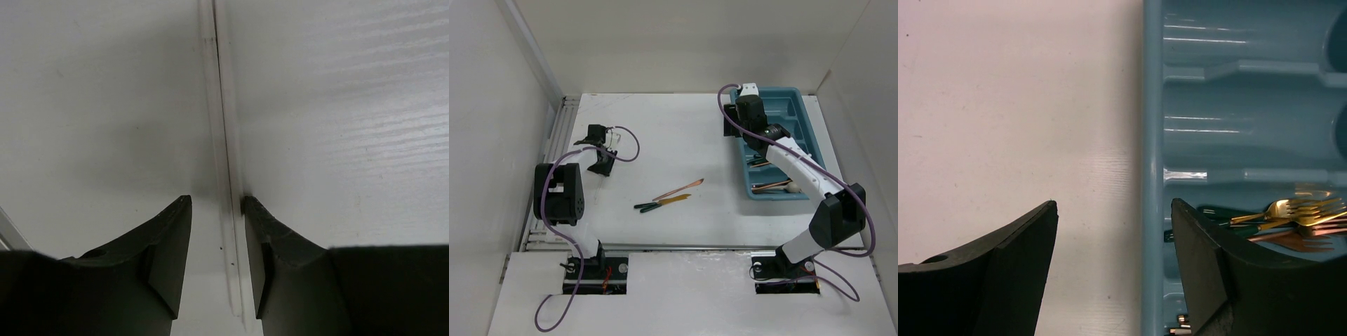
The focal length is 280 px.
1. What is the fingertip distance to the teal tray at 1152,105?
~15.3 centimetres.
